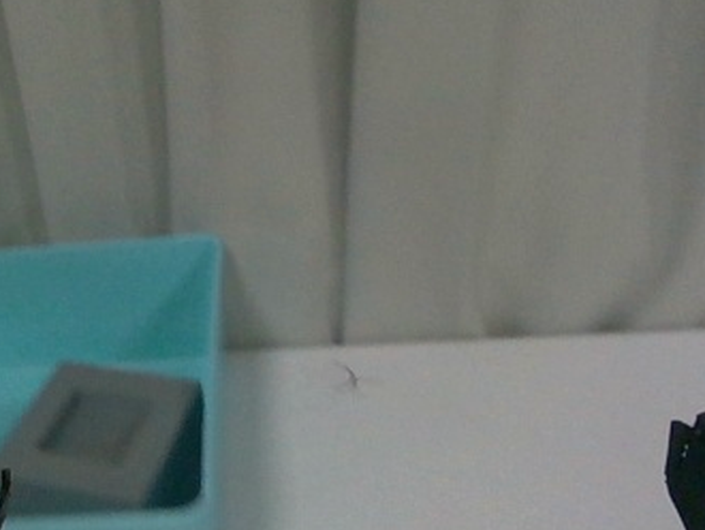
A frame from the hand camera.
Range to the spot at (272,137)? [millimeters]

Approximately 516 mm

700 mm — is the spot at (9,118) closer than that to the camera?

Yes

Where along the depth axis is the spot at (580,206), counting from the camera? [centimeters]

Approximately 57.3 cm

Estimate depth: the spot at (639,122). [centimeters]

Approximately 53.9 cm

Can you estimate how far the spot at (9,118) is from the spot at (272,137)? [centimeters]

Approximately 16.2 cm

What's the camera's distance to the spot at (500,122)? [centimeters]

Approximately 52.6 cm

